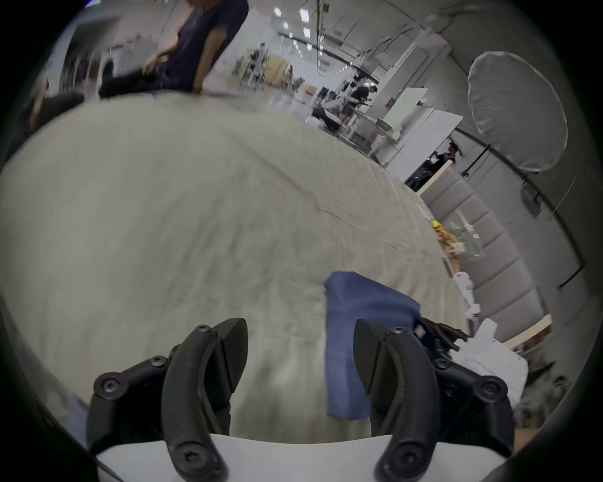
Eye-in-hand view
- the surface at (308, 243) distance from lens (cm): 25.8
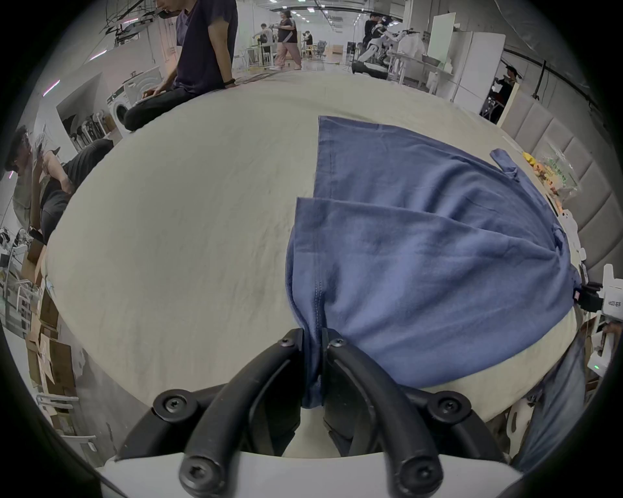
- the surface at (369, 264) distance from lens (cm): 14.4
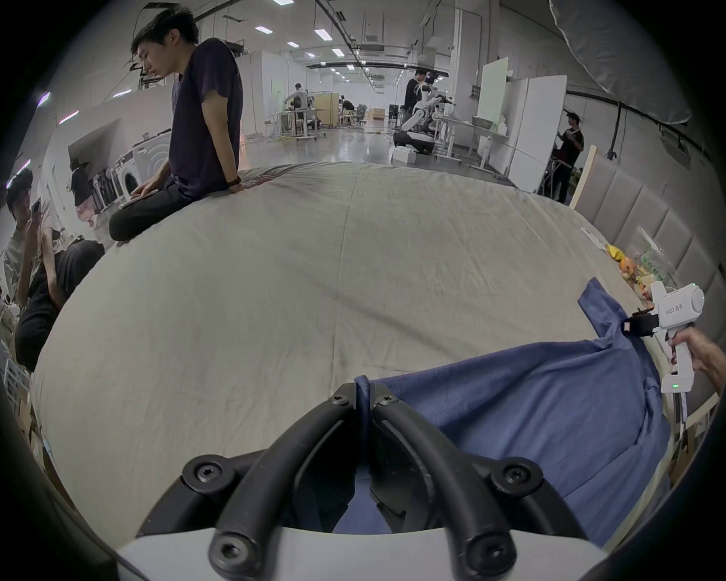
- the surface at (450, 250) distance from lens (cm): 34.0
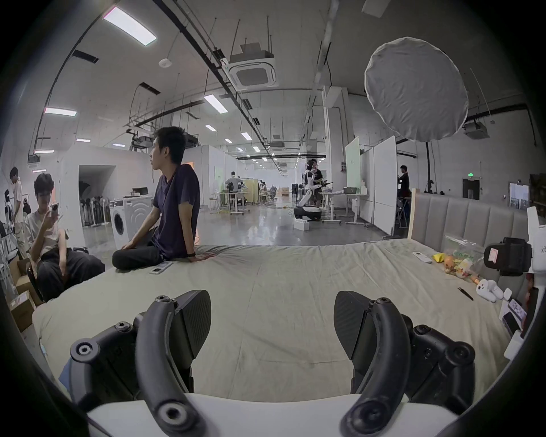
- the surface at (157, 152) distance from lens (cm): 66.4
